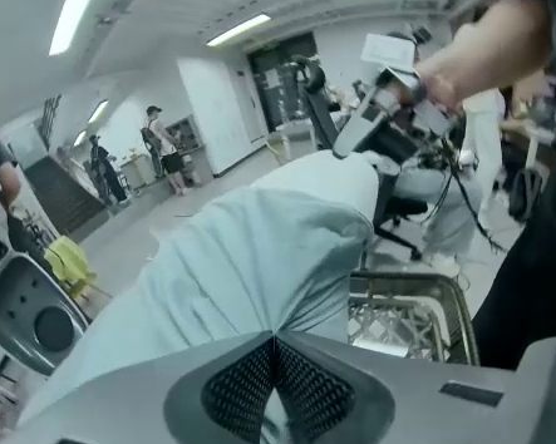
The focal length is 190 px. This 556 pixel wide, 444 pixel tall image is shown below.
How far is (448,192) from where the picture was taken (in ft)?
2.519

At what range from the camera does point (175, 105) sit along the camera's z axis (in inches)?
121.17

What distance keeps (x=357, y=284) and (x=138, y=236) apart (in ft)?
9.934

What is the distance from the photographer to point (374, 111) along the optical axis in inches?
7.97

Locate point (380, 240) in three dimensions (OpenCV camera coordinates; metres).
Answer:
(0.775, 0.128, 1.320)

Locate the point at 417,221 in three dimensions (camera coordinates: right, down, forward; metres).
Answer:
(1.124, -0.023, 1.336)

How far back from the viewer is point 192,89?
9.791 ft

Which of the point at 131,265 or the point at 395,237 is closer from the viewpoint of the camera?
the point at 395,237

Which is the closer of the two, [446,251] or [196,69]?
[446,251]

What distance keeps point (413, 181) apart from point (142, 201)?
163.19 inches

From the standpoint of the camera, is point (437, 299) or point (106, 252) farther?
point (106, 252)

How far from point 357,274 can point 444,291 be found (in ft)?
0.542

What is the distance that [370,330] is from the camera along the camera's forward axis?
257 mm

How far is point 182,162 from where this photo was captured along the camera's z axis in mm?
3344

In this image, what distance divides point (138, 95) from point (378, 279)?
198.46 inches

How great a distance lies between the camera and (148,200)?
3.382 metres

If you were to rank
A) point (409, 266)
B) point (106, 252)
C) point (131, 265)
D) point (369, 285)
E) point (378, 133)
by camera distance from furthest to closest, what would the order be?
point (106, 252), point (131, 265), point (409, 266), point (369, 285), point (378, 133)

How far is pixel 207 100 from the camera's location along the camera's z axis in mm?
3340

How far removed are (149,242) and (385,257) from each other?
8.424 ft

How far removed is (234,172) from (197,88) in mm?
1812

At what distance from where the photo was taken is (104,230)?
258.7cm

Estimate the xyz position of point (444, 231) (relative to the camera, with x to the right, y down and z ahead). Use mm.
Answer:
(959, 36, 885)

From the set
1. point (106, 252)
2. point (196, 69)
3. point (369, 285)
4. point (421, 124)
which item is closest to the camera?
point (421, 124)
